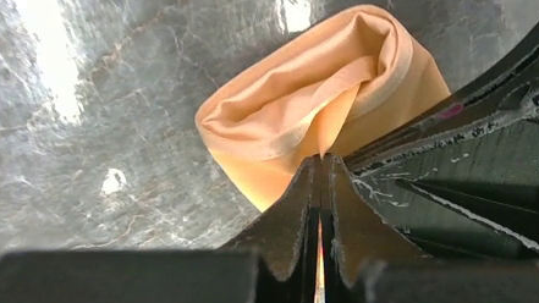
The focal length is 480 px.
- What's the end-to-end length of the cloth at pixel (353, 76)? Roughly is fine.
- ~8 cm
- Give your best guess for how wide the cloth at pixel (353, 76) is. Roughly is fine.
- ~4 cm
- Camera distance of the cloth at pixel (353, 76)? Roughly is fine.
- ~16 cm
